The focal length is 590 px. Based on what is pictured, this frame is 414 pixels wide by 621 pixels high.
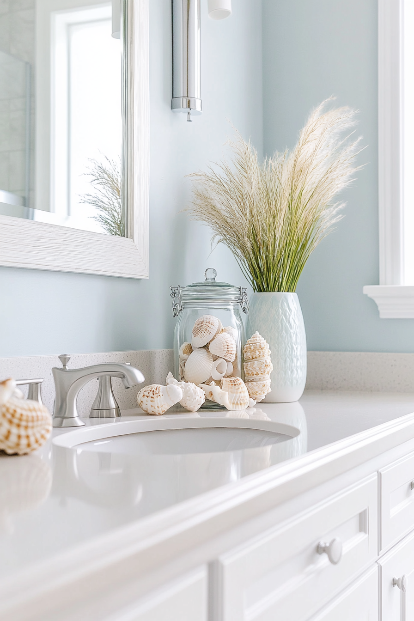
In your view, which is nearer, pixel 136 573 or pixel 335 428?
pixel 136 573

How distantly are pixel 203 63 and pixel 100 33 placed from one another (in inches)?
17.4

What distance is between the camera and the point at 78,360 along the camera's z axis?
3.61ft

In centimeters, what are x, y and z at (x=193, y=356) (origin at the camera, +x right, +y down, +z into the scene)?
(-3, 9, 120)

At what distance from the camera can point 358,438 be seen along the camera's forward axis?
2.75 ft

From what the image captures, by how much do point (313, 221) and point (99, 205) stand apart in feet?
1.88

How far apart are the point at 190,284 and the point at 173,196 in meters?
0.22

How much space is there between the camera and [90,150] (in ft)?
3.78

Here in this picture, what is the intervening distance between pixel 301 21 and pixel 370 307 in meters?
0.93

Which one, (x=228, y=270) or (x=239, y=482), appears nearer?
(x=239, y=482)

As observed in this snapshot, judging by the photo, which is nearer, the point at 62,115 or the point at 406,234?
the point at 62,115

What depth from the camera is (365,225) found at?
5.70ft

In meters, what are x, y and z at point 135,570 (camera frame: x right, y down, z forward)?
(-0.05, 0.19, 0.42)

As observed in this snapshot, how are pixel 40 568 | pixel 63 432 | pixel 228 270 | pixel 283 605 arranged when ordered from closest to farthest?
pixel 40 568 < pixel 283 605 < pixel 63 432 < pixel 228 270

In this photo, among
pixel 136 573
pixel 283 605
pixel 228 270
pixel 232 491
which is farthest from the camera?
pixel 228 270

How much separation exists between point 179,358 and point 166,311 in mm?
179

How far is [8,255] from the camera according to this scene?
947mm

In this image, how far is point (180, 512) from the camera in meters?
0.48

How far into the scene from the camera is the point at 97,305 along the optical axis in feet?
3.84

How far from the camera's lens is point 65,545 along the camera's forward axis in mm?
395

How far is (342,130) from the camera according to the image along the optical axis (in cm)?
174

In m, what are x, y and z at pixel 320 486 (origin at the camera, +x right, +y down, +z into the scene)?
(0.14, 0.22, 0.71)

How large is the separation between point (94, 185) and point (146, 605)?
87 centimetres
